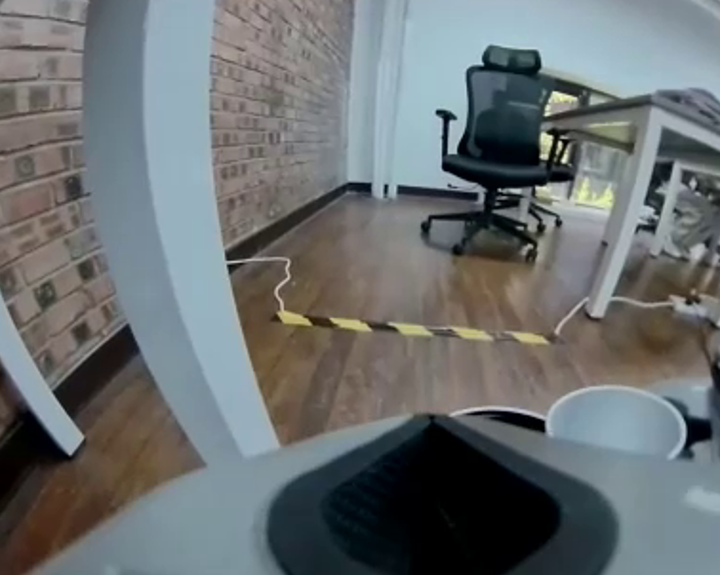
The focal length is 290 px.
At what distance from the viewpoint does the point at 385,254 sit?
1.234 m

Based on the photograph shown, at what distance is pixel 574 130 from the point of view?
0.962 metres

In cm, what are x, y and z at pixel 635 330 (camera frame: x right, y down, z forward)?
(89.8, 16.0, 68.5)

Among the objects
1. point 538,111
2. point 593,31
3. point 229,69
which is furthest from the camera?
point 593,31

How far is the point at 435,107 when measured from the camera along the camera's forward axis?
1.997m

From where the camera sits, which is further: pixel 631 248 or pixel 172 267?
pixel 631 248

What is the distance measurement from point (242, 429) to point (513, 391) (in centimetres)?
56.0

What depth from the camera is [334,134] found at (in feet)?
6.472

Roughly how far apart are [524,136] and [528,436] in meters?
1.655

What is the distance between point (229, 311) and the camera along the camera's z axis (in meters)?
0.185

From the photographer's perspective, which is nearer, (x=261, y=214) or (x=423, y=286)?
(x=423, y=286)

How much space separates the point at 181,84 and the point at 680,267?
2376mm

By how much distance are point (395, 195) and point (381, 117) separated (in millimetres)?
631

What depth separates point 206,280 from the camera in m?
0.160

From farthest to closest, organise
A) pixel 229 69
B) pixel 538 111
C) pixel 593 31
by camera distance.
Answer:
1. pixel 593 31
2. pixel 538 111
3. pixel 229 69

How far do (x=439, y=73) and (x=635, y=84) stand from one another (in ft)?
6.110

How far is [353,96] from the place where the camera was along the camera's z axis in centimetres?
214.2

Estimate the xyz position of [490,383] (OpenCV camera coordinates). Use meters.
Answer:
(0.283, 0.219, 0.579)

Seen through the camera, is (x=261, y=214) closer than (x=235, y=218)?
No

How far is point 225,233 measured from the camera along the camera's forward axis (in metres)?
1.003

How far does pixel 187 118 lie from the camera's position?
0.121 m

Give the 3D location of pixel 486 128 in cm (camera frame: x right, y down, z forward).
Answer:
(65.8, -86.5, 131.3)

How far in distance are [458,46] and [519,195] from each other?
1300 millimetres
